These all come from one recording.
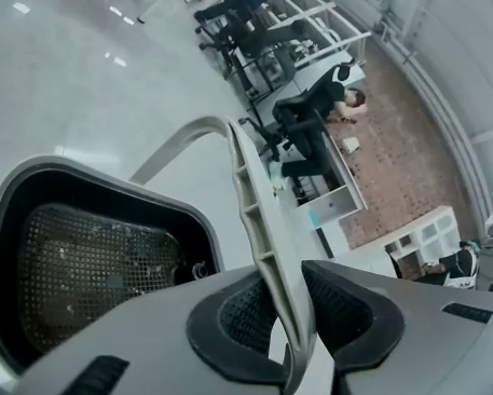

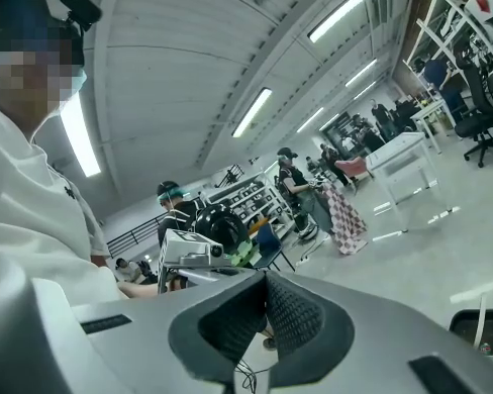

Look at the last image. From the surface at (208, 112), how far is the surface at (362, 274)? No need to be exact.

The vector from the surface at (208, 112) to the surface at (362, 274) has a length of 2.9 m.

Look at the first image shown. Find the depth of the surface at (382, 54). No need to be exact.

The surface at (382, 54) sits 1.4 m from the camera.

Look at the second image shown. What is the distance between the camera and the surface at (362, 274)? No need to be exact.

The picture puts the surface at (362, 274) at a depth of 1.0 m.

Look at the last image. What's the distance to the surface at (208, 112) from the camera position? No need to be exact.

Judging by eye, the surface at (208, 112) is 2.3 m from the camera.

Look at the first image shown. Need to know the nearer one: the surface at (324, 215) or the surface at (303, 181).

Comparing the surface at (324, 215) and the surface at (303, 181), the smaller distance from the camera belongs to the surface at (324, 215).

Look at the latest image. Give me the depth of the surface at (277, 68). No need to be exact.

The surface at (277, 68) sits 2.1 m from the camera.

